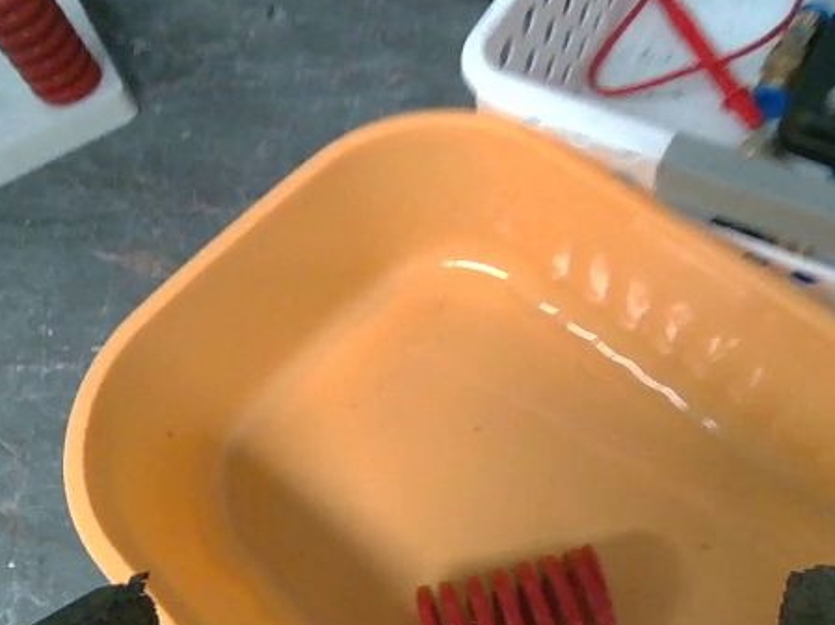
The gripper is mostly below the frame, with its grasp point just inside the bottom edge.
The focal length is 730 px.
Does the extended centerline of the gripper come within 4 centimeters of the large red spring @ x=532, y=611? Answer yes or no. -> No.
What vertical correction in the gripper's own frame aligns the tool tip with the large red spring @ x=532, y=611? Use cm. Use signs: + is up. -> -6.9
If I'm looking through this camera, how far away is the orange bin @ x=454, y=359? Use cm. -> 24.8
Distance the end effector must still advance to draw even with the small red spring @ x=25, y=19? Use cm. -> 22.2
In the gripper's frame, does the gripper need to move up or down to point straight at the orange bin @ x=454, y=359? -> down
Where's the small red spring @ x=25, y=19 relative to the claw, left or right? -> left
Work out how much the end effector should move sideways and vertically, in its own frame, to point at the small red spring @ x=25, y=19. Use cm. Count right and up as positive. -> -16.1, 6.8
